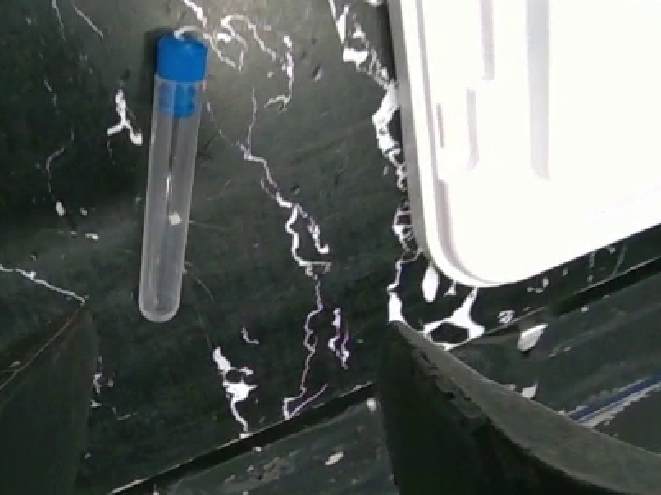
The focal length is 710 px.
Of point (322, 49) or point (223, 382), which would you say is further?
point (223, 382)

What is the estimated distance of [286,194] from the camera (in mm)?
221

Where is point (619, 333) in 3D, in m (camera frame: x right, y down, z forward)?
(0.123, 0.037, 0.324)

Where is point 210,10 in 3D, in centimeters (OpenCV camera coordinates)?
(-3.2, -6.3, 18.5)

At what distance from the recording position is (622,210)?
0.260m

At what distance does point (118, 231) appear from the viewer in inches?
8.01

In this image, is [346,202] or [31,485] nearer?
[31,485]

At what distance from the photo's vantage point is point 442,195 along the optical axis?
23.2 cm

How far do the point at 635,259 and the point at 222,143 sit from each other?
0.184 meters

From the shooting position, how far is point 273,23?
194 millimetres

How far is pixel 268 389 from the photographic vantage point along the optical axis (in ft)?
0.842

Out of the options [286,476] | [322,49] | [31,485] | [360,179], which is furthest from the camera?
[286,476]

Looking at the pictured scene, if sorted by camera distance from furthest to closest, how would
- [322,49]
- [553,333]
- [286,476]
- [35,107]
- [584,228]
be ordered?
[553,333], [286,476], [584,228], [322,49], [35,107]

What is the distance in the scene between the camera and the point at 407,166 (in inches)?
9.19

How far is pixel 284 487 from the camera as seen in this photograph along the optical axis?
28.6cm

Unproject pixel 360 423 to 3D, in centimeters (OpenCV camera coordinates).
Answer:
(1.1, 7.0, 28.6)

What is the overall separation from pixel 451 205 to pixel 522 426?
14.7cm

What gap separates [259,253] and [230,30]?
0.235 feet

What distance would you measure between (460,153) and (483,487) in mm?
151

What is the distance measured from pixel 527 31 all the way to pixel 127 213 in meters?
0.127

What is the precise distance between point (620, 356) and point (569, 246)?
9.8 centimetres

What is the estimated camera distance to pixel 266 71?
0.199 m

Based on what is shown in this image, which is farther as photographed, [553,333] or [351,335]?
[553,333]
